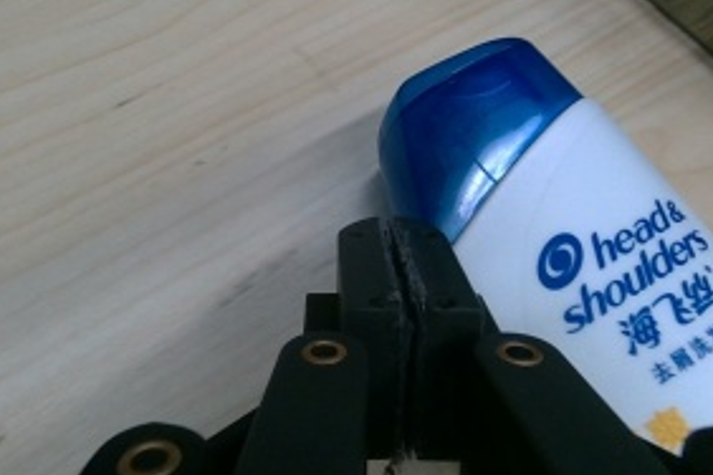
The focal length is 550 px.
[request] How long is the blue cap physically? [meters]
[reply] Looks like 0.039 m.
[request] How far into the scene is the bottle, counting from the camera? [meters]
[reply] Roughly 0.107 m.
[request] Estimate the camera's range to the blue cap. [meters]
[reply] I'd say 0.115 m.
